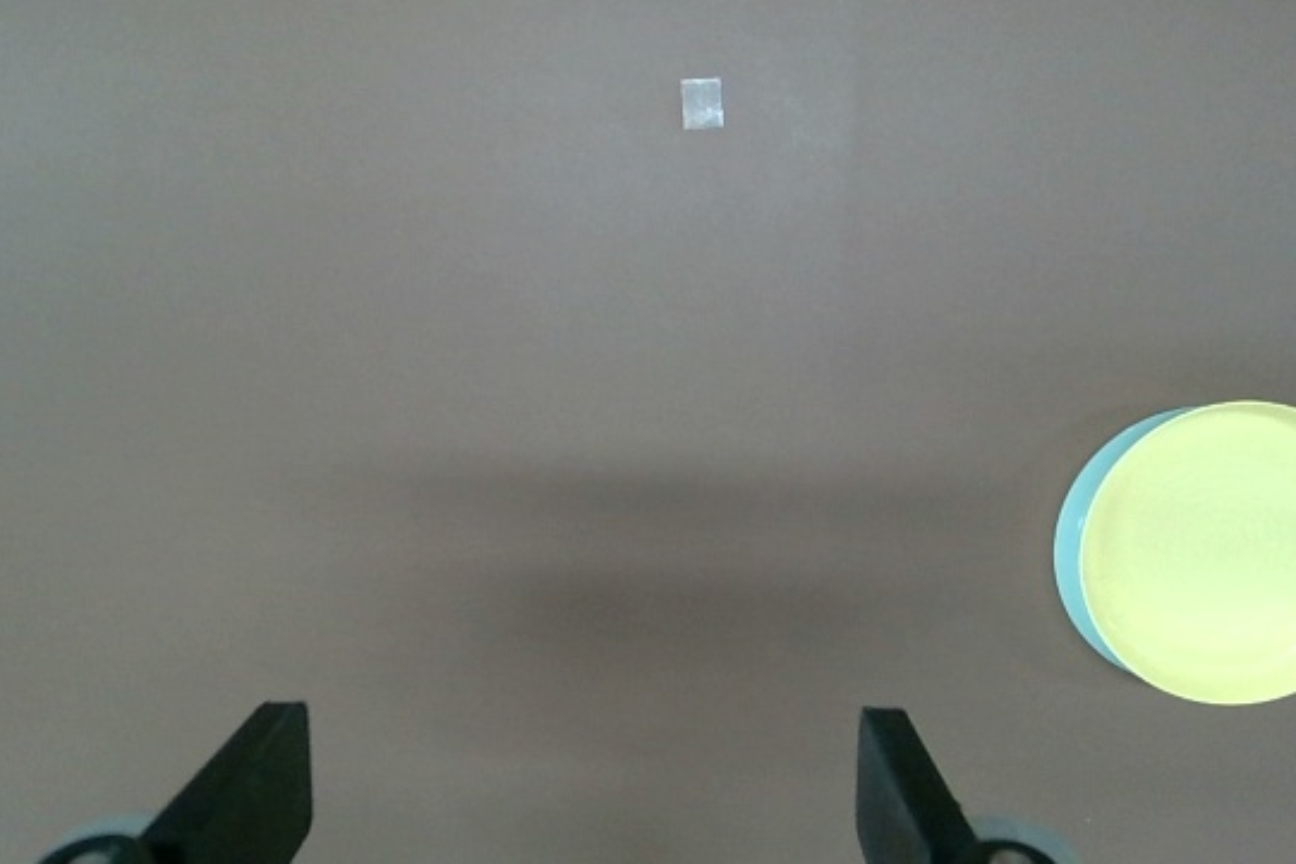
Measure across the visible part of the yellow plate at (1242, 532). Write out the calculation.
Physical size ~ 17.8 cm
Edges: (1240, 403), (1240, 702)
Size in the image = 702 - 403 = 299 px
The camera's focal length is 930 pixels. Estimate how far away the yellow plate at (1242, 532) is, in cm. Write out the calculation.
Distance = focal length * physical size / size in the image = 930 * 17.8 / 299 = 55.4 cm
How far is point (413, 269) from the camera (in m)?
0.576
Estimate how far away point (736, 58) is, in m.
0.550
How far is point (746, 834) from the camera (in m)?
0.595
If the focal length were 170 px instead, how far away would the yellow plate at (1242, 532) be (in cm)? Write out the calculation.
Distance = focal length * physical size / size in the image = 170 * 17.8 / 299 = 10.1 cm
